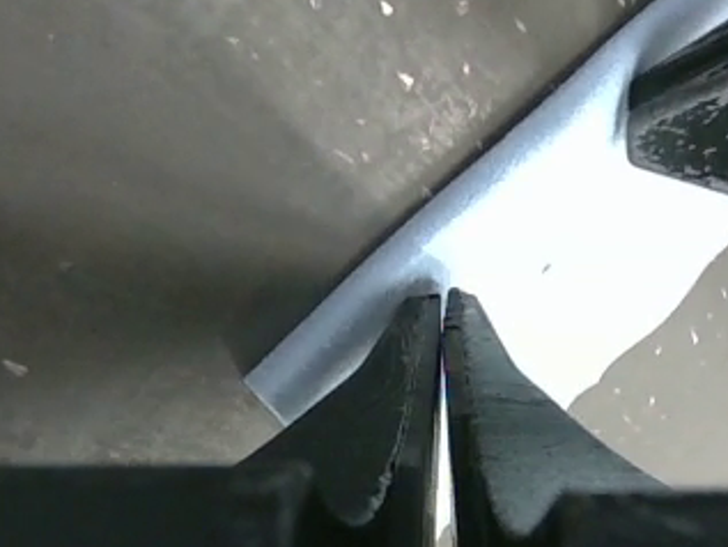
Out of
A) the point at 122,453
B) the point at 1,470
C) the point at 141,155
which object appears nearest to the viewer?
the point at 1,470

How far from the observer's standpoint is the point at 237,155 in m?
0.119

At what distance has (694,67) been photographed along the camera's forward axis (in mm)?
141

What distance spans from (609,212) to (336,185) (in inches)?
2.46

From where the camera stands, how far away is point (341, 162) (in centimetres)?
12.9

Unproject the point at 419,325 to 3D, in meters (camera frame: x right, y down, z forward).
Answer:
(0.008, 0.007, 0.128)

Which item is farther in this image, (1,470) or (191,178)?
(191,178)

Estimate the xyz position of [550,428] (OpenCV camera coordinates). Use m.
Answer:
(0.019, 0.015, 0.089)

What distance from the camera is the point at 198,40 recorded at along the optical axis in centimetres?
10.8

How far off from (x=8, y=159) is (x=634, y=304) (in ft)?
0.433

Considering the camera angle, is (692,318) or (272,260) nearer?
(272,260)

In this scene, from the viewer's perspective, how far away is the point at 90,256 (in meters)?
0.114

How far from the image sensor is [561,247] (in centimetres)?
16.4

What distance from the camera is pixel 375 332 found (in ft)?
0.474

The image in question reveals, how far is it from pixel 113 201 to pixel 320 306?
0.128 ft

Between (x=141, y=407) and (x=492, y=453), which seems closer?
(x=492, y=453)

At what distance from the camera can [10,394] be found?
117 millimetres

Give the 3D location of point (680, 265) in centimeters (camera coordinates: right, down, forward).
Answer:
(6.9, -0.2, 19.2)

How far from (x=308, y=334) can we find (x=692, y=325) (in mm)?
114

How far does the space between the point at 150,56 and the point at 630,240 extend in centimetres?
10.7

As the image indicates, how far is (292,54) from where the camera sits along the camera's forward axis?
4.57 inches

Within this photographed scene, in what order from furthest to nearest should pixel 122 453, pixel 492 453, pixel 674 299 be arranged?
pixel 674 299 > pixel 122 453 > pixel 492 453

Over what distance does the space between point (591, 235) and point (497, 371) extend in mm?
68
